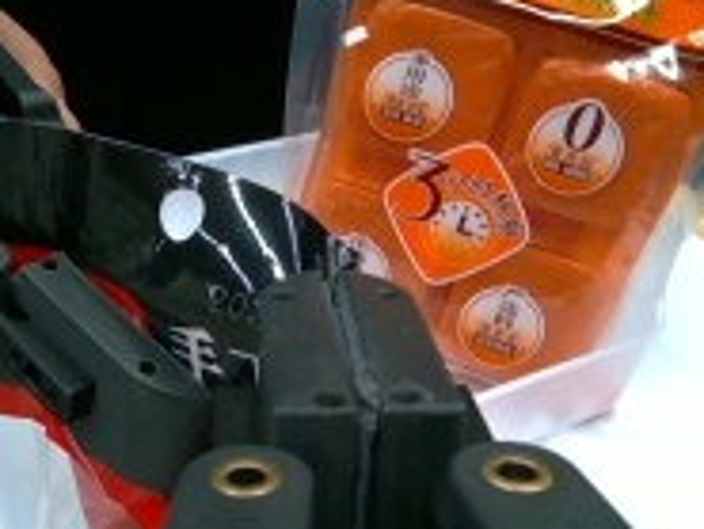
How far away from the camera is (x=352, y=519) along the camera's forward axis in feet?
0.262

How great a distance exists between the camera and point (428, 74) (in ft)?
1.100

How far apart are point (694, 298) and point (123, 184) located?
39.4cm

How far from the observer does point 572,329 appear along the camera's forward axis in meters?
0.360

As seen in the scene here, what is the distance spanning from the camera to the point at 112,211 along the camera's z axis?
140mm

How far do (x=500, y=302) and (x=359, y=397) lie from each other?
0.928ft

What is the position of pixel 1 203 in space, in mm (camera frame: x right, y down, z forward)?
(-68, -12, 155)

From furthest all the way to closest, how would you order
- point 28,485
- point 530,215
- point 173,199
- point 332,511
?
point 530,215 > point 28,485 > point 173,199 > point 332,511

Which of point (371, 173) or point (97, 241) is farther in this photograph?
point (371, 173)

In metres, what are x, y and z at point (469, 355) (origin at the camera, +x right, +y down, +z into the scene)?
(0.050, 0.040, 0.365)

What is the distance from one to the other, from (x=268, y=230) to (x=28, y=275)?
0.039 metres

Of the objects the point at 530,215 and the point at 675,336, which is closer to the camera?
the point at 530,215

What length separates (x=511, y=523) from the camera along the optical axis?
6.3 centimetres

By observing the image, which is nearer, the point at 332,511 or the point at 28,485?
the point at 332,511

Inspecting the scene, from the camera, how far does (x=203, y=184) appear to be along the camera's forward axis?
5.34 inches

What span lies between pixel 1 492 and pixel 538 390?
21.0 cm

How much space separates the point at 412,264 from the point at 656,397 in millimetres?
133

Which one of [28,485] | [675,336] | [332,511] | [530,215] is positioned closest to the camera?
[332,511]

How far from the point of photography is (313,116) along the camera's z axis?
1.167 feet

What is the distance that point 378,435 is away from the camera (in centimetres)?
7.9

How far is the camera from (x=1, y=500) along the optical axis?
0.995 feet

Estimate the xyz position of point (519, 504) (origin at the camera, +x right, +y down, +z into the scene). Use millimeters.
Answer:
(13, 19, 65)
